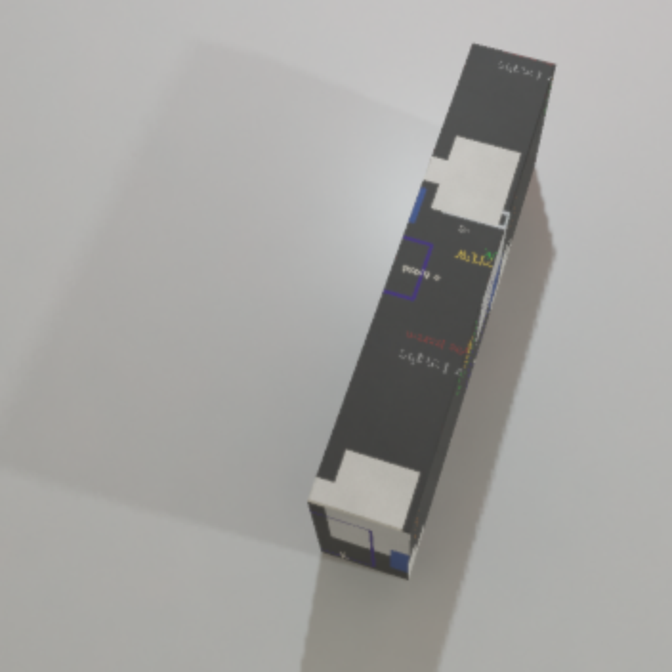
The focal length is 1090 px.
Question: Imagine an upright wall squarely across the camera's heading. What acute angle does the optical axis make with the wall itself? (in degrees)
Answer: Roughly 23°.

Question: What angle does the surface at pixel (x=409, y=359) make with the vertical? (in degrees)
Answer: Roughly 90°.

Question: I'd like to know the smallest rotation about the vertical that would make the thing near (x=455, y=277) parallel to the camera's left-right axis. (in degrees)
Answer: Roughly 71°.

